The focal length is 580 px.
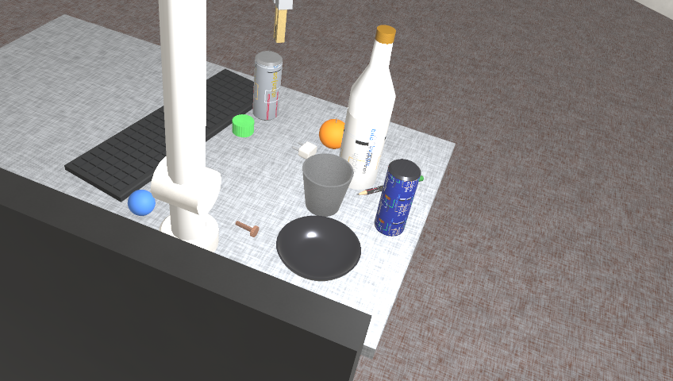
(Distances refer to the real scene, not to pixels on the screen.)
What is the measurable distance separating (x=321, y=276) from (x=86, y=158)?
0.465 m

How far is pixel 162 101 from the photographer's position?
1.189 meters

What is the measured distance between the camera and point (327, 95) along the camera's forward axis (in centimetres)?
239.8

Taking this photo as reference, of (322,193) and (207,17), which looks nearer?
(322,193)

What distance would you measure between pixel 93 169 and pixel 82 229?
779 mm

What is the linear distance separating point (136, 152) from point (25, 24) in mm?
1872

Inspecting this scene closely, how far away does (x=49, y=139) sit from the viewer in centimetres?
105.6

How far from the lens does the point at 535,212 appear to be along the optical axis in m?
2.026

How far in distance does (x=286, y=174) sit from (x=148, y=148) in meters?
0.253

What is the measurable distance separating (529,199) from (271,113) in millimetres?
1232

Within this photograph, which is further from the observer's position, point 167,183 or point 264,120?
point 264,120

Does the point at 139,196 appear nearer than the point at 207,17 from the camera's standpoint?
Yes

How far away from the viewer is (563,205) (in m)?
2.076

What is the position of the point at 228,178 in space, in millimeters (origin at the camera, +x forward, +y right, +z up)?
(1043, -195, 22)

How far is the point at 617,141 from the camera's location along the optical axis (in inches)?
95.96

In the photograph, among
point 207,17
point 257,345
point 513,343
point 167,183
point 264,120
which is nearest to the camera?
point 257,345

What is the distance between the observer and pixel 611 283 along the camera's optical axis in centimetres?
181.9

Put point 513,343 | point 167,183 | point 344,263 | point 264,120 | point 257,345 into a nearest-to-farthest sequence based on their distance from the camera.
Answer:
point 257,345 → point 167,183 → point 344,263 → point 264,120 → point 513,343

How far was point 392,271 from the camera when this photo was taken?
932mm

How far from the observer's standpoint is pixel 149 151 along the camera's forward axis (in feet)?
3.434

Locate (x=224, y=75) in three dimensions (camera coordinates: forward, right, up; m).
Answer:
(1.260, -0.244, 0.249)

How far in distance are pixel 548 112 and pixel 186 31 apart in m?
2.182

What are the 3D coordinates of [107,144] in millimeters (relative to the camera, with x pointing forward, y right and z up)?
(1040, -411, 82)
